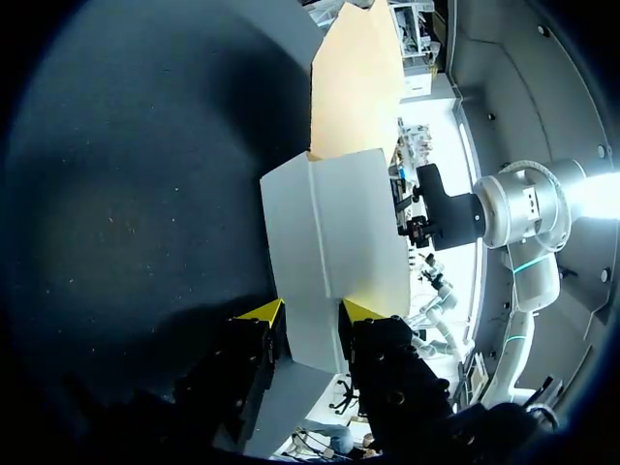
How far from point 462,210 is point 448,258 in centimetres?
493.8

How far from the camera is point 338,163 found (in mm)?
105

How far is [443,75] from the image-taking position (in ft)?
10.21

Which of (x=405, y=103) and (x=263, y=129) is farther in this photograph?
(x=405, y=103)

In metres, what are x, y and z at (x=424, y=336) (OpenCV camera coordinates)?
(1.155, 1.124, 1.644)

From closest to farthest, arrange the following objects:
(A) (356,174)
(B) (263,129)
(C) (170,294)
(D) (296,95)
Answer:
(C) (170,294) < (A) (356,174) < (B) (263,129) < (D) (296,95)

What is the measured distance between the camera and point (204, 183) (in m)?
0.09

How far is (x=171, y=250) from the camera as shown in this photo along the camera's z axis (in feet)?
0.24

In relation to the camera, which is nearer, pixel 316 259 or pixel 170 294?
pixel 170 294

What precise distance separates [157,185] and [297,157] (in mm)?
77

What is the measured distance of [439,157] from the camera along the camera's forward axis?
4.00 metres

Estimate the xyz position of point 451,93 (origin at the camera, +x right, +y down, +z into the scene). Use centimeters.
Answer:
(323.2, -308.8, 312.6)

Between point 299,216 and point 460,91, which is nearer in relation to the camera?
point 299,216

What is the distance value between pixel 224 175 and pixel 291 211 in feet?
0.14

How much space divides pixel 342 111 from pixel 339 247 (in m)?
0.09

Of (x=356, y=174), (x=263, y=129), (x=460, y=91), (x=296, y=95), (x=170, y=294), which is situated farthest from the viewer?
(x=460, y=91)

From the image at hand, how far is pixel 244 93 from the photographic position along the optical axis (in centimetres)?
11.8

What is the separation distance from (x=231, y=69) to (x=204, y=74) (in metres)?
0.03

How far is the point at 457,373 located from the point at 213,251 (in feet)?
24.16

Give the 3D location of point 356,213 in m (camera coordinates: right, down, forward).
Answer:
(0.023, -0.007, 0.106)

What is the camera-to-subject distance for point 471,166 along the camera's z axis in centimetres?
354.5

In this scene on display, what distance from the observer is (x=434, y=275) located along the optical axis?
1234 millimetres

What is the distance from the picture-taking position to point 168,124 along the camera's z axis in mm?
70
